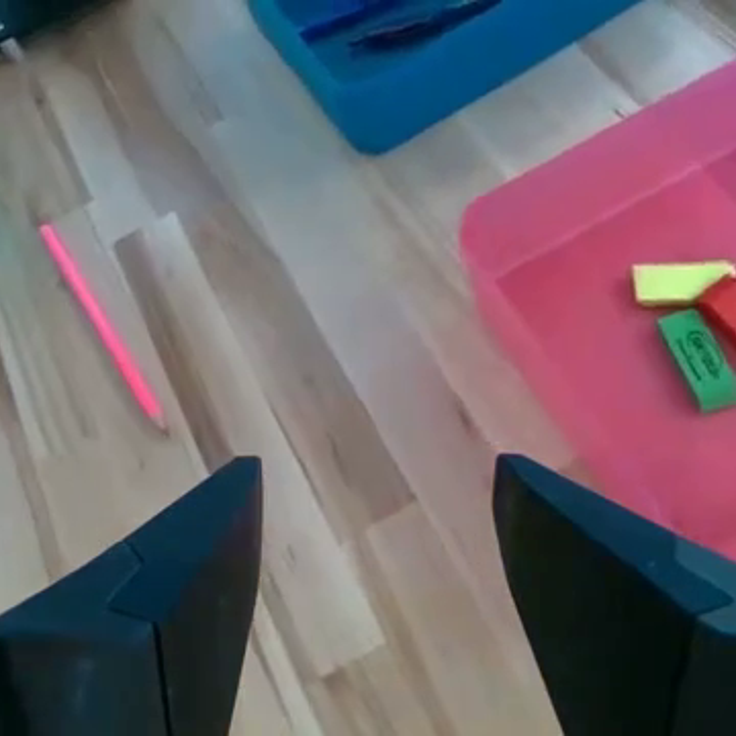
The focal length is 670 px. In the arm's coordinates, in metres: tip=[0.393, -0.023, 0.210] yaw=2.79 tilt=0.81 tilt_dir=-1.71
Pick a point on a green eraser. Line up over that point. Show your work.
Green eraser: pixel (690, 340)
Spot straight below the gripper: (449, 599)
Gap right in the image ≈ 0.123 m
Gap up in the image ≈ 0.114 m
Image right, in the arm's axes = (cos(yaw), sin(yaw)) = (cos(2.79), sin(2.79)) = (-0.939, 0.344)
Image up, in the arm's axes = (-sin(yaw), cos(yaw)) = (-0.344, -0.939)
Move = gap right × image right + gap up × image up = 0.123 × (-0.939, 0.344) + 0.114 × (-0.344, -0.939) = (-0.155, -0.065) m
New position = tip + move = (0.393, -0.023) + (-0.155, -0.065) = (0.238, -0.088) m
Length of the move = √((-0.155)² + (-0.065)²) = 0.168 m
Already lined up (within 0.02 m)? 0.168 ≥ 0.02, so no
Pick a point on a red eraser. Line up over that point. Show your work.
Red eraser: pixel (730, 305)
Spot straight below the gripper: (449, 599)
Gap right in the image ≈ 0.144 m
Gap up in the image ≈ 0.128 m
Image right, in the arm's axes = (cos(yaw), sin(yaw)) = (cos(2.79), sin(2.79)) = (-0.939, 0.344)
Image up, in the arm's axes = (-sin(yaw), cos(yaw)) = (-0.344, -0.939)
Move = gap right × image right + gap up × image up = 0.144 × (-0.939, 0.344) + 0.128 × (-0.344, -0.939) = (-0.179, -0.071) m
New position = tip + move = (0.393, -0.023) + (-0.179, -0.071) = (0.214, -0.094) m
Length of the move = √((-0.179)² + (-0.071)²) = 0.193 m
Already lined up (within 0.02 m)? 0.193 ≥ 0.02, so no
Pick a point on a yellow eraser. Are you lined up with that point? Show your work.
Yellow eraser: pixel (671, 285)
Spot straight below the gripper: (449, 599)
Gap right in the image ≈ 0.121 m
Gap up in the image ≈ 0.144 m
Image right, in the arm's axes = (cos(yaw), sin(yaw)) = (cos(2.79), sin(2.79)) = (-0.939, 0.344)
Image up, in the arm's axes = (-sin(yaw), cos(yaw)) = (-0.344, -0.939)
Move = gap right × image right + gap up × image up = 0.121 × (-0.939, 0.344) + 0.144 × (-0.344, -0.939) = (-0.163, -0.094) m
New position = tip + move = (0.393, -0.023) + (-0.163, -0.094) = (0.230, -0.117) m
Length of the move = √((-0.163)² + (-0.094)²) = 0.188 m
Lined up (within 0.02 m)? 0.188 ≥ 0.02, so no
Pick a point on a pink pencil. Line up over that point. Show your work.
Pink pencil: pixel (117, 348)
Spot straight below the gripper: (449, 599)
Gap right in the image ≈ -0.179 m
Gap up in the image ≈ 0.141 m
Image right, in the arm's axes = (cos(yaw), sin(yaw)) = (cos(2.79), sin(2.79)) = (-0.939, 0.344)
Image up, in the arm's axes = (-sin(yaw), cos(yaw)) = (-0.344, -0.939)
Move = gap right × image right + gap up × image up = -0.179 × (-0.939, 0.344) + 0.141 × (-0.344, -0.939) = (0.120, -0.194) m
New position = tip + move = (0.393, -0.023) + (0.120, -0.194) = (0.513, -0.217) m
Length of the move = √(0.120² + (-0.194)²) = 0.228 m
Already lined up (within 0.02 m)? 0.228 ≥ 0.02, so no
